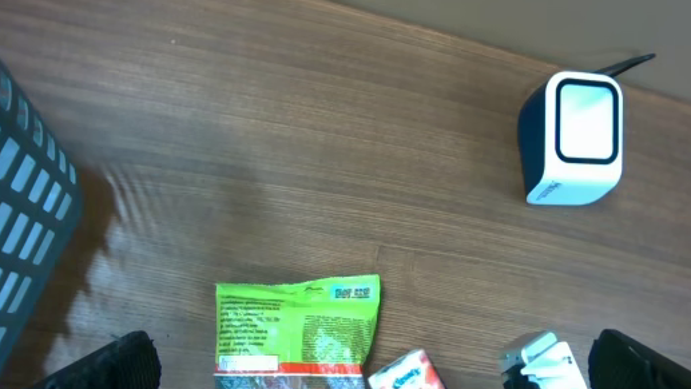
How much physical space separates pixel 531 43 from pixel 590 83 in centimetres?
12.7

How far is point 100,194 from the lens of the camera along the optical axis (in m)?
0.411

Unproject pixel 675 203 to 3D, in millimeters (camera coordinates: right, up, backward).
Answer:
(394, -11, -488)

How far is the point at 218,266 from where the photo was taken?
40.1 centimetres

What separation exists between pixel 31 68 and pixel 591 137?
0.559 metres

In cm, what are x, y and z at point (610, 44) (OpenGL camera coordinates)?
(31.3, 17.7, -49.2)

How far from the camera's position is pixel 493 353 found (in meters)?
0.401

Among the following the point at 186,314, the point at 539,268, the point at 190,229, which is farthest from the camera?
the point at 539,268

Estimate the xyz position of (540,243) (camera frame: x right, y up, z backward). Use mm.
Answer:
(208, -53, -447)

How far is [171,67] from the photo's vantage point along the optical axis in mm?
467

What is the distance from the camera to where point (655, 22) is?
44.9cm

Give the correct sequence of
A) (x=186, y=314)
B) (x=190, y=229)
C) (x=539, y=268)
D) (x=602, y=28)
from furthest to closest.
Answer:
(x=602, y=28) > (x=539, y=268) > (x=190, y=229) > (x=186, y=314)

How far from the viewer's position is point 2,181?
0.266m

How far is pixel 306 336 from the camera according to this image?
1.188ft

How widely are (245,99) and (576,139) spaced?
1.115 feet

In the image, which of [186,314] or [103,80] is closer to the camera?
[186,314]

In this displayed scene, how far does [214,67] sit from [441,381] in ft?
1.282

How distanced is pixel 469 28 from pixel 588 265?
30.7 centimetres

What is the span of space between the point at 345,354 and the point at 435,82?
1.047 feet

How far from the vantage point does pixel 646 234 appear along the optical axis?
0.468 meters

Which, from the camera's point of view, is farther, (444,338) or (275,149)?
(275,149)

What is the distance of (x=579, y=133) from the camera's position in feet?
1.361

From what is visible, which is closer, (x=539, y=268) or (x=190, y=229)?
(x=190, y=229)
